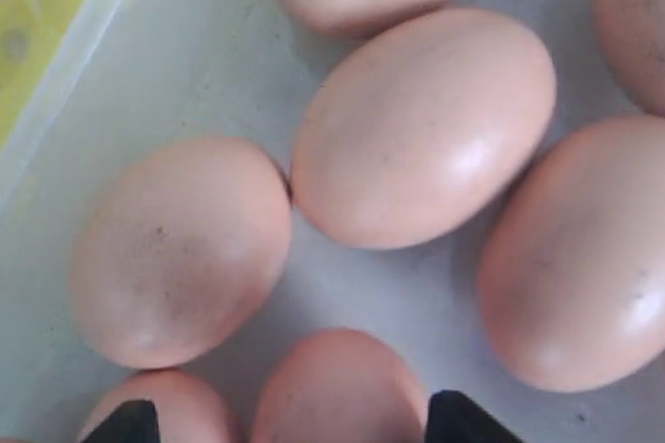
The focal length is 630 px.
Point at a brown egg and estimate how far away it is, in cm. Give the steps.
Position in the image: (418, 130)
Endpoints: (320, 228), (523, 26)
Apparent size = √((523 - 320)² + (228 - 26)²) = 286 px
Real size ≈ 5.5 cm
Distance = focal length × real size / apparent size = 630 × 5.5 / 286 = 12.1 cm
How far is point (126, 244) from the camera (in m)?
0.13
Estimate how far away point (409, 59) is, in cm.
12.1
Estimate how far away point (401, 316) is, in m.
0.17
